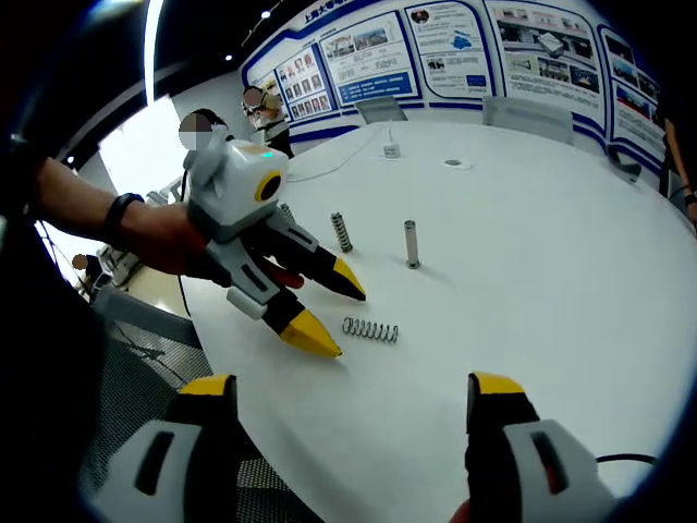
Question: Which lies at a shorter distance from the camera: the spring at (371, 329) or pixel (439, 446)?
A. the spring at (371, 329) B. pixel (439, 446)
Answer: B

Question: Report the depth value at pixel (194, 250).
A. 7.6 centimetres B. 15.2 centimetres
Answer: B

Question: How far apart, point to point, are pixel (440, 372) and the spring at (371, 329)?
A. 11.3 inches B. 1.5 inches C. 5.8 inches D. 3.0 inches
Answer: D

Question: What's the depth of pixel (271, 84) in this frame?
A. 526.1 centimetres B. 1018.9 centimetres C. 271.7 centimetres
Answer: C

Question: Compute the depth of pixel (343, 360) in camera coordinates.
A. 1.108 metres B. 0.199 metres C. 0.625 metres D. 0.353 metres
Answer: B

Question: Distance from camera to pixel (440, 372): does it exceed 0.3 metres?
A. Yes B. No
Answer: B

